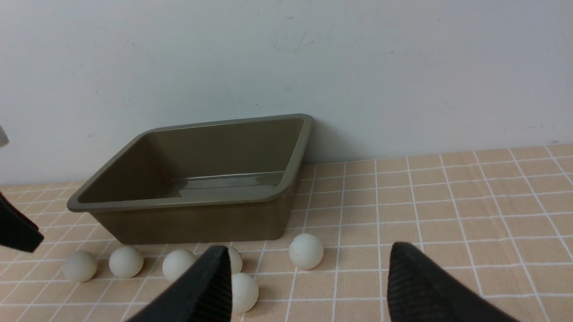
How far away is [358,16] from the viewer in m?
0.54

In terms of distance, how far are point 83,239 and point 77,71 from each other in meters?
0.28

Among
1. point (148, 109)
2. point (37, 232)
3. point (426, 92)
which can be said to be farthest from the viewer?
point (148, 109)

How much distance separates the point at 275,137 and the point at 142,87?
9.22 inches

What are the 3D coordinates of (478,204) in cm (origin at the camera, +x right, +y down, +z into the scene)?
(22.8, 4.6, 50.9)

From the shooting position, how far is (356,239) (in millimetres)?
496

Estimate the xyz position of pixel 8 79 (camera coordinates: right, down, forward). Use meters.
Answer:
(-0.498, -0.154, 0.705)

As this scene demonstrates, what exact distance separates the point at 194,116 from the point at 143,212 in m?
0.23

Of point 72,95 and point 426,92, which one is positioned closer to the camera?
point 426,92

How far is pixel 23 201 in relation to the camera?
0.76m

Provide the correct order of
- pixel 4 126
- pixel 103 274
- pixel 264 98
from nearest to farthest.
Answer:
pixel 103 274 < pixel 264 98 < pixel 4 126

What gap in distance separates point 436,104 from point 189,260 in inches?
15.82

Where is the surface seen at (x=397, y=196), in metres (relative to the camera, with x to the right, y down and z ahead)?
(0.140, 0.038, 0.555)

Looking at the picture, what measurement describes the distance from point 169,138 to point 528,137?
557mm

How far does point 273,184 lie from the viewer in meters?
0.64

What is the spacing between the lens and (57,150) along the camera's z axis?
77.7 centimetres

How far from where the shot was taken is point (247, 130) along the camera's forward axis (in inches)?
25.49

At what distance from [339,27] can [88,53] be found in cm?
40.1

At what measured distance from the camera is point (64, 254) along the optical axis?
1.934 feet

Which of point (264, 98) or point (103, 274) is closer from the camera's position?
point (103, 274)

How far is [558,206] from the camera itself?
1.570 feet

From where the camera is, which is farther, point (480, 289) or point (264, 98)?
point (264, 98)

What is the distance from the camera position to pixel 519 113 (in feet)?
1.89
